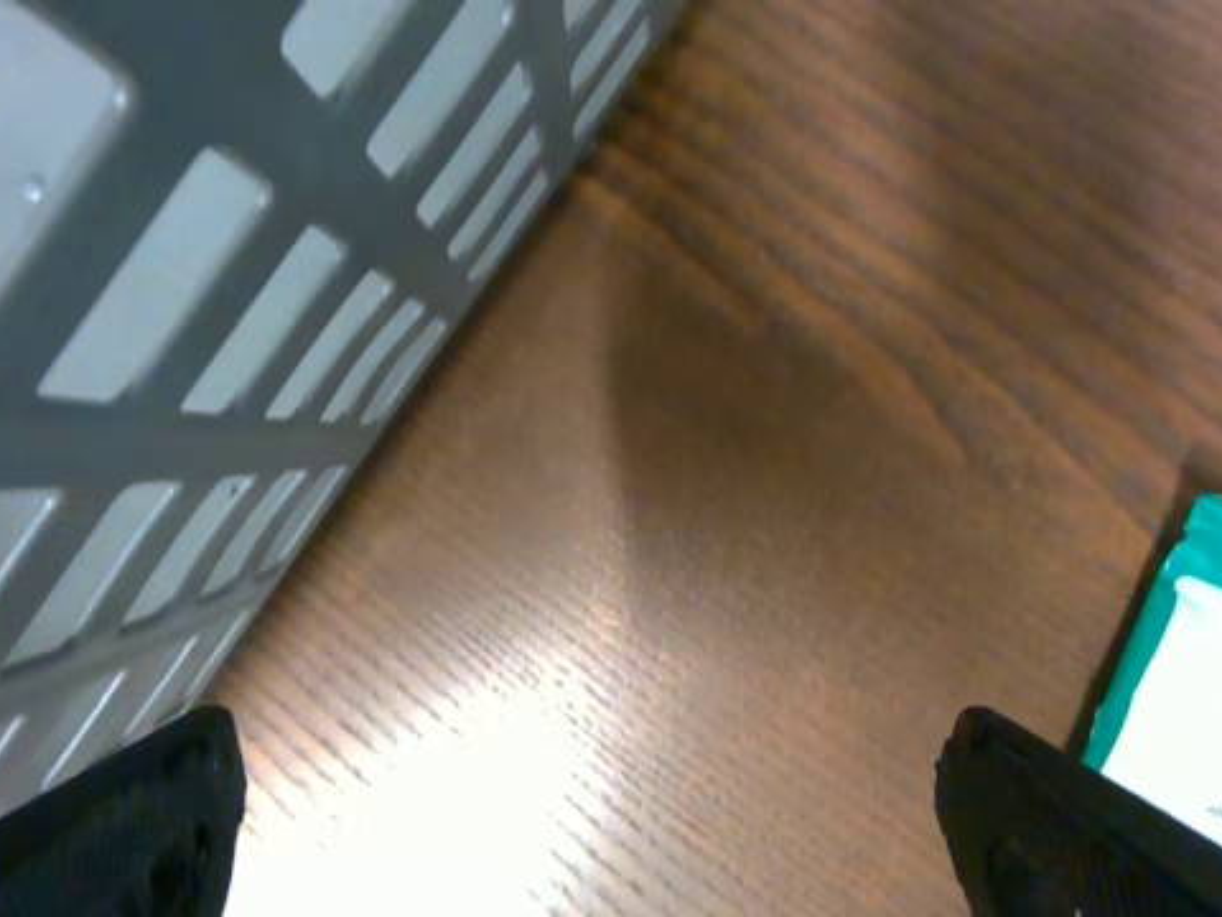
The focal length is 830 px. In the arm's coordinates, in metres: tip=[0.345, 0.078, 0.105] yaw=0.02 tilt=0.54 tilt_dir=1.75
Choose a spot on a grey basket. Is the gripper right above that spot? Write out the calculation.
Grey basket: pixel (34, 294)
Going straight down, the gripper lands at: (624, 630)
Error right in the image: about -0.051 m
Error up in the image: about 0.047 m
Image right, in the arm's axes = (cos(yaw), sin(yaw)) = (cos(0.02), sin(0.02)) = (1.000, 0.020)
Image up, in the arm's axes = (-sin(yaw), cos(yaw)) = (-0.020, 1.000)
Move = error right * image right + error up * image up = -0.051 * (1.000, 0.020) + 0.047 * (-0.020, 1.000) = (-0.052, 0.046) m
Goal = tip + move = (0.345, 0.078) + (-0.052, 0.046) = (0.293, 0.124) m
Length of the move = sqrt((-0.052)^2 + 0.046^2) = 0.069 m
Lined up (within 0.02 m)? 0.069 >= 0.02, so no
